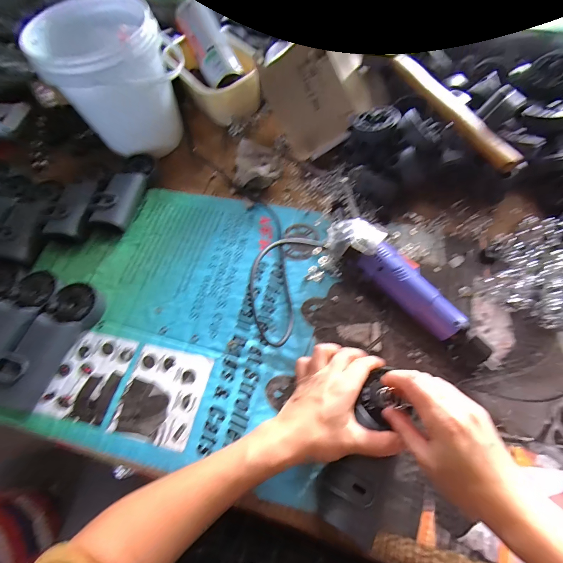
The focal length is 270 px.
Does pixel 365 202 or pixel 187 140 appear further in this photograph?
pixel 187 140

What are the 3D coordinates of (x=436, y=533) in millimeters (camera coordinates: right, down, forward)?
(154, 249, 266)

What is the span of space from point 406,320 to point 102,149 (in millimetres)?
613

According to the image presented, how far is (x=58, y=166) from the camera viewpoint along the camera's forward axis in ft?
1.757

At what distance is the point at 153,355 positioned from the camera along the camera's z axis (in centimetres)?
36.4

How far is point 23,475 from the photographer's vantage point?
3.386ft

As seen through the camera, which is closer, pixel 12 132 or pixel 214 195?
pixel 214 195

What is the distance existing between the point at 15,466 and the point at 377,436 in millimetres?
1415

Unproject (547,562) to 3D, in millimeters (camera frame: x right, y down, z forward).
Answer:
(175, 184, 174)

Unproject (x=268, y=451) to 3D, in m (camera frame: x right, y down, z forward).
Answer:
(-0.011, 0.155, 0.249)

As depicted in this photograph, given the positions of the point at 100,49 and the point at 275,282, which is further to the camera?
the point at 100,49

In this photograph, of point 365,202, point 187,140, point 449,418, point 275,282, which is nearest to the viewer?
point 449,418

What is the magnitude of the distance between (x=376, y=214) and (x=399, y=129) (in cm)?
12.6

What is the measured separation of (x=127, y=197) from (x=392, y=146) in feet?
1.393

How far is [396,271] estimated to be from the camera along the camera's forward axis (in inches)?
13.35

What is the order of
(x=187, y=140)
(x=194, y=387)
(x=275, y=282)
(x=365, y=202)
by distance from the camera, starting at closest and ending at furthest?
(x=194, y=387) → (x=275, y=282) → (x=365, y=202) → (x=187, y=140)

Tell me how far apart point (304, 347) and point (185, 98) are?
1.895 ft

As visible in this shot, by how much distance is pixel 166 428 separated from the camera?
321mm

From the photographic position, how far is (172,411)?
32.9 cm

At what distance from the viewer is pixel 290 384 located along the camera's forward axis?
0.337m

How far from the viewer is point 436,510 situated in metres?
0.274

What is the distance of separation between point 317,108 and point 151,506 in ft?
1.881

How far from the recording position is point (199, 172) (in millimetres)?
493
